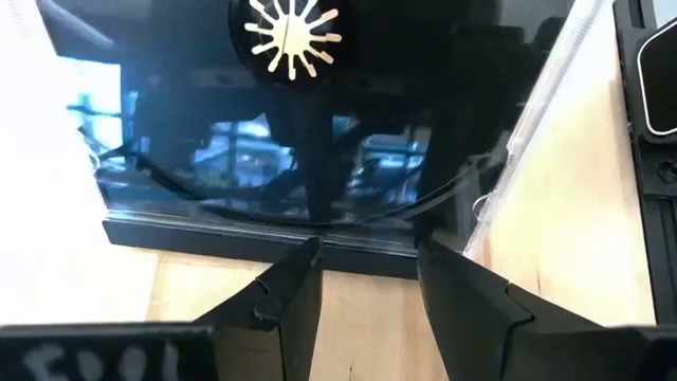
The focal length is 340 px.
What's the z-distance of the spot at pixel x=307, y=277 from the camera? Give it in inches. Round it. 3 in
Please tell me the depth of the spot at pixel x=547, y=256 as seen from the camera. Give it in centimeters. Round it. 14 cm
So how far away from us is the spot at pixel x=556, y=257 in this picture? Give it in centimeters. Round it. 14 cm
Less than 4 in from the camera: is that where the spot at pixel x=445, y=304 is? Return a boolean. true
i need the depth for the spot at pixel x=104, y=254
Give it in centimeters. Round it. 13 cm
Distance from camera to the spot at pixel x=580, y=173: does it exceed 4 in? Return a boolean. true
